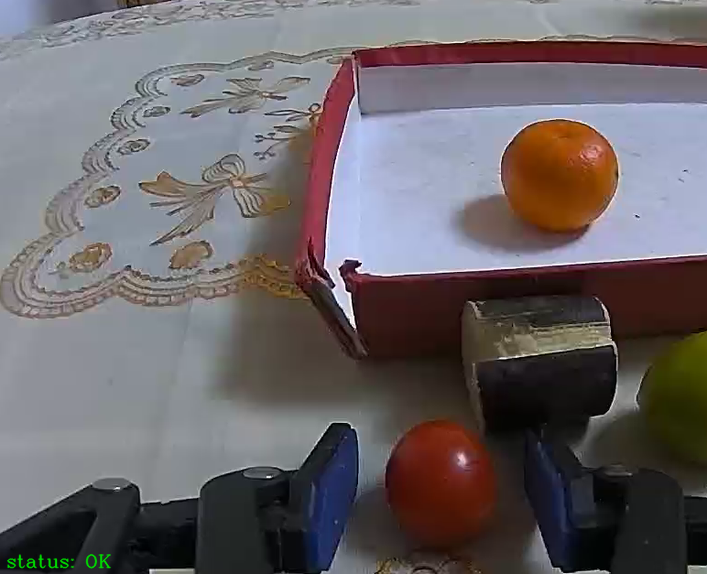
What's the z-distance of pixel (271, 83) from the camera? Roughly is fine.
~0.41 meters.
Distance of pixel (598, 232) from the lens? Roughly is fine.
~0.25 meters.
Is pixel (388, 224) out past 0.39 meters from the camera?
No.
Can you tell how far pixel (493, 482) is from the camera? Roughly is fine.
~0.14 meters.
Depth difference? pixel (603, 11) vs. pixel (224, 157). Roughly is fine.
~0.19 meters.
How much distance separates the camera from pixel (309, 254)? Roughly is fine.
~0.19 meters.
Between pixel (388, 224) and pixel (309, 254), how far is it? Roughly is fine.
~0.07 meters.
